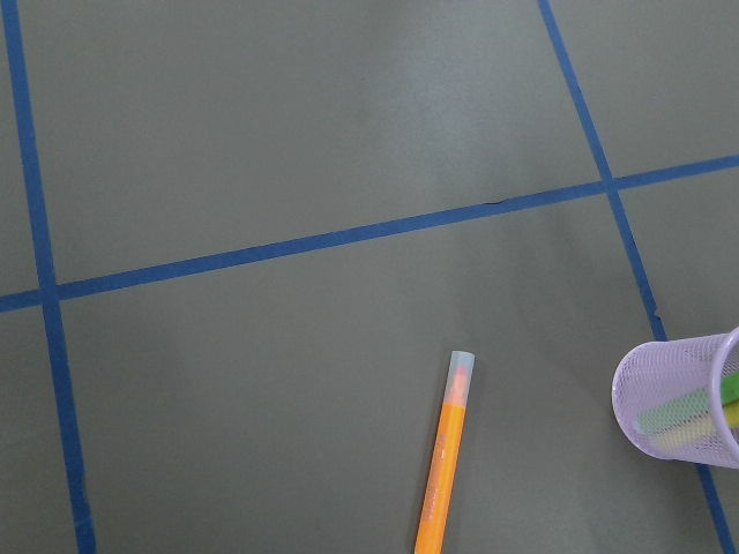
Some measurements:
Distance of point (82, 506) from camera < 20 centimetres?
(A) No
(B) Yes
A

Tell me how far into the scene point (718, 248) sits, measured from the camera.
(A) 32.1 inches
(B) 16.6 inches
B

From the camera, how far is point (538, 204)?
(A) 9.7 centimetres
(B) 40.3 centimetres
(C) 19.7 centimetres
B

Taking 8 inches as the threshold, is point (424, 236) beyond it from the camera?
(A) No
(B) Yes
B

